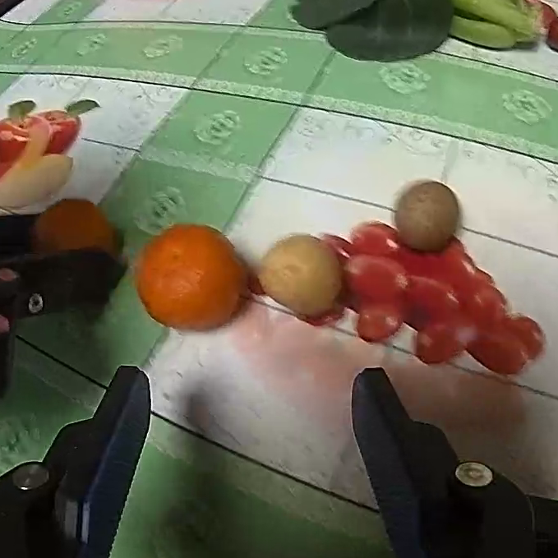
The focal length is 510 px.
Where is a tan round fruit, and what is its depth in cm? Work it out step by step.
Pixel: (301, 274)
Edges: (268, 250), (339, 298)
Size in the image = sqrt((339 - 268)**2 + (298 - 250)**2) = 86 px
Physical size ~ 2.5 cm
Distance from the camera = focal length * physical size / size in the image = 510 * 2.5 / 86 = 14.8 cm
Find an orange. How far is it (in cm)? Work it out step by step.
Pixel: (191, 278)
Edges: (135, 272), (247, 281)
Size in the image = sqrt((247 - 135)**2 + (281 - 272)**2) = 112 px
Physical size ~ 3.4 cm
Distance from the camera = focal length * physical size / size in the image = 510 * 3.4 / 112 = 15.5 cm
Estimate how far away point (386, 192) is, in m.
0.18
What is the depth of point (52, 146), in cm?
23.2
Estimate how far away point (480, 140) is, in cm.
18.3
